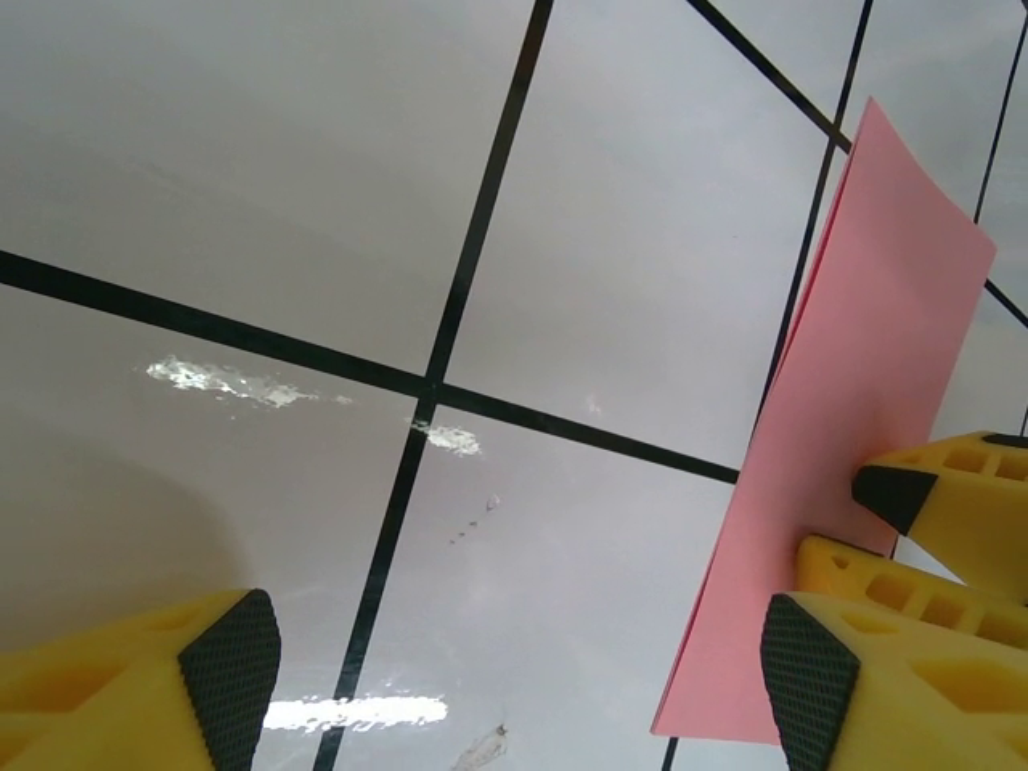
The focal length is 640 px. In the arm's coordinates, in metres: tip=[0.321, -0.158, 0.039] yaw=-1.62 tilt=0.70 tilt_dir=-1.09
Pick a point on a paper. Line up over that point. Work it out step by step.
Paper: pixel (901, 269)
Spot straight below the gripper: (421, 555)
Gap right in the image ≈ 0.174 m
Gap up in the image ≈ 0.059 m
Image right, in the arm's axes = (cos(yaw), sin(yaw)) = (cos(-1.62), sin(-1.62)) = (-0.049, -0.999)
Image up, in the arm's axes = (-sin(yaw), cos(yaw)) = (0.999, -0.049)
Move = gap right × image right + gap up × image up = 0.174 × (-0.049, -0.999) + 0.059 × (0.999, -0.049) = (0.050, -0.177) m
Target = tip + move = (0.321, -0.158) + (0.050, -0.177) = (0.371, -0.335) m
Distance to move = √(0.050² + (-0.177)²) = 0.184 m
Lined up before moving (within 0.02 m)? 0.184 ≥ 0.02, so no
